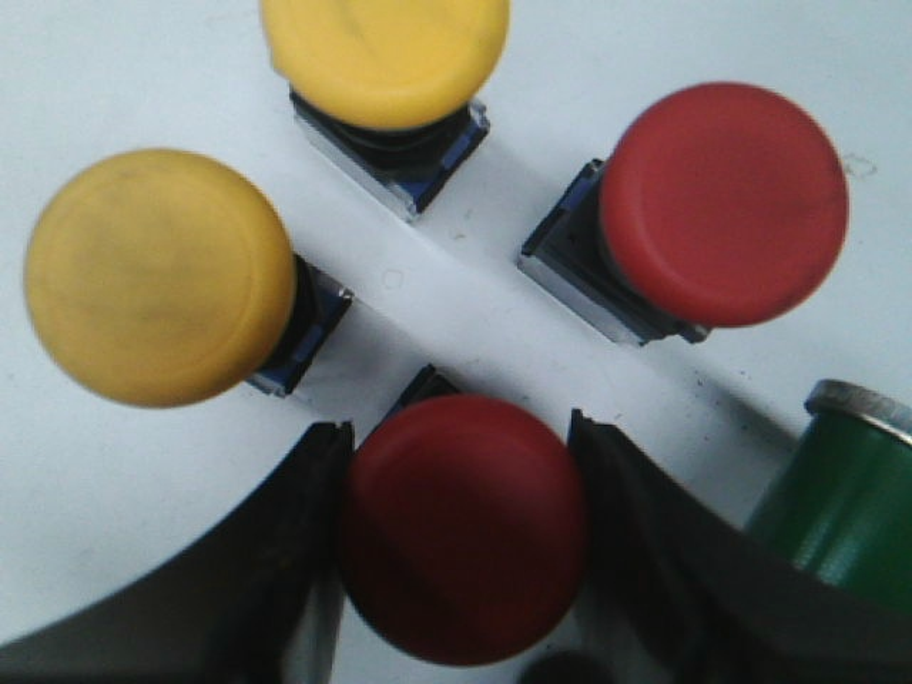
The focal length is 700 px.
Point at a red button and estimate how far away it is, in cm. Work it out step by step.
Location: (727, 198)
Opposite edges: (600, 204), (847, 204)
Size in pixels = 847 - 600 = 247 px
Physical size ~ 3.8 cm
Distance from the camera = focal length * physical size / size in pixels = 700 * 3.8 / 247 = 10.8 cm
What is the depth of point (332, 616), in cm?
10.7
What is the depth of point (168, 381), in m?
0.101
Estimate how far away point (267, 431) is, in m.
0.174
